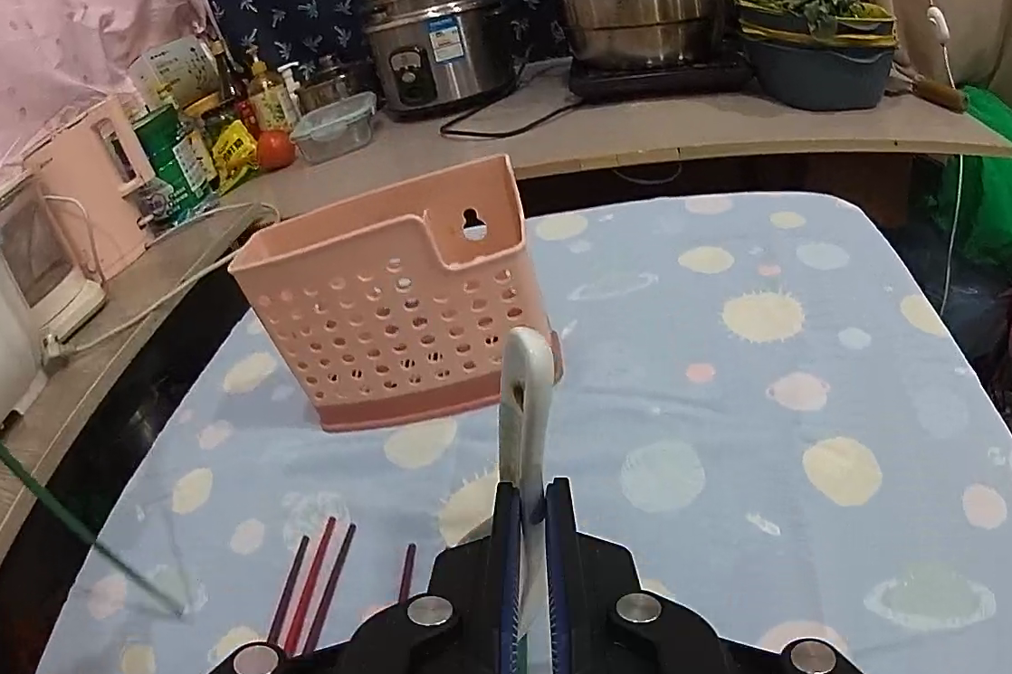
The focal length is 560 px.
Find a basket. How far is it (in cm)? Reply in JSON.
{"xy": [396, 316], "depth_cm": 33.3}
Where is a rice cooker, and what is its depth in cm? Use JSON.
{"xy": [432, 39], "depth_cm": 79.2}
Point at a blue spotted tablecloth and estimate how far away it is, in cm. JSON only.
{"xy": [802, 387], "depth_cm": 32.4}
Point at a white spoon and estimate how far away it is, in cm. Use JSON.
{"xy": [525, 377], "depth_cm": 10.8}
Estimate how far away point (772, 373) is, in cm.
33.8
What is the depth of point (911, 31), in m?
0.756
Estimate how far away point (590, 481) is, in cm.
31.0
